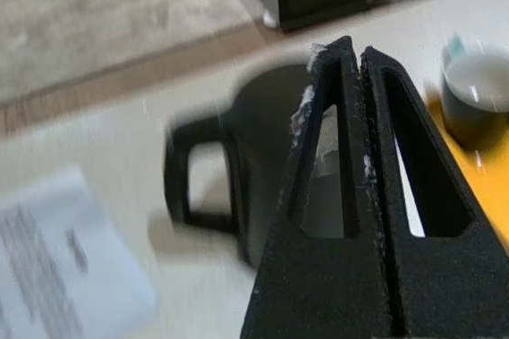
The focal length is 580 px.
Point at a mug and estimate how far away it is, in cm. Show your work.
Pixel: (487, 79)
Edges: (484, 148), (488, 47)
Size in the image = sqrt((488 - 484)**2 + (148 - 47)**2) = 101 px
True size ~ 11.0 cm
Distance = focal length * true size / size in the image = 580 * 11.0 / 101 = 63.2 cm
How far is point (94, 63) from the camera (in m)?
2.048
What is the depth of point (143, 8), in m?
2.286
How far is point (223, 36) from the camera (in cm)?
215.8
